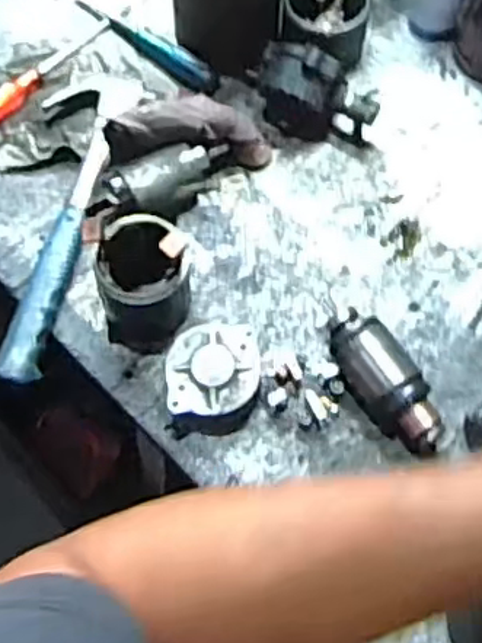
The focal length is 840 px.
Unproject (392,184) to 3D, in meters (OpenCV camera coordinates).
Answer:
(0.148, -0.135, 0.827)

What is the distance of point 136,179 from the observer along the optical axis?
75.7cm

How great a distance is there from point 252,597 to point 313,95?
0.551 metres

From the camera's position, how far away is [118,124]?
740 mm

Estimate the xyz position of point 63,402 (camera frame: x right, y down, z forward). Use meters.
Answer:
(-0.283, 0.128, 1.331)

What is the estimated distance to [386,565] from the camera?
0.353 m

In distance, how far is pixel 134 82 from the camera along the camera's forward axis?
2.755 ft

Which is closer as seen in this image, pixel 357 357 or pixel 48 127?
pixel 357 357

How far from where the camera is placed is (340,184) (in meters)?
0.825

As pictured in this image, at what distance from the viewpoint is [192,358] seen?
2.303 ft

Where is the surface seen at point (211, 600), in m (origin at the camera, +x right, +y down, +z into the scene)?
(-0.013, 0.120, 0.364)

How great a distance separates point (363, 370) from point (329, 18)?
0.398 m

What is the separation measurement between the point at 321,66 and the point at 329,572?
0.552 metres

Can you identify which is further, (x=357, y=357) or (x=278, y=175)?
(x=278, y=175)

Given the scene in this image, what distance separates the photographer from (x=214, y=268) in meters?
0.785

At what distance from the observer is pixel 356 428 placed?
2.362ft

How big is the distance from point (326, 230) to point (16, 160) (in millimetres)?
314

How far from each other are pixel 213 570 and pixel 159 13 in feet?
2.310

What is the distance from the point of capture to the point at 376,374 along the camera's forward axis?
2.289 feet

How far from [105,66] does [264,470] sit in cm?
45.4
